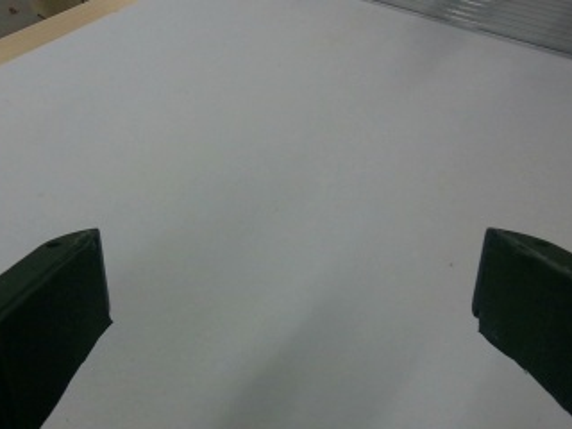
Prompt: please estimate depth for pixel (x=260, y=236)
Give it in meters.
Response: 0.196 m

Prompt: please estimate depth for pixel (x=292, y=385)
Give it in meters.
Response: 0.152 m

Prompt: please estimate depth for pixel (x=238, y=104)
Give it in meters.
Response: 0.264 m

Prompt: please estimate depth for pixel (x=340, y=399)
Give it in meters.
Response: 0.149 m

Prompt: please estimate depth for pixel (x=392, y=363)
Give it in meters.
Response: 0.158 m

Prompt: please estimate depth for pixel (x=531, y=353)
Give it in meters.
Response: 0.081 m

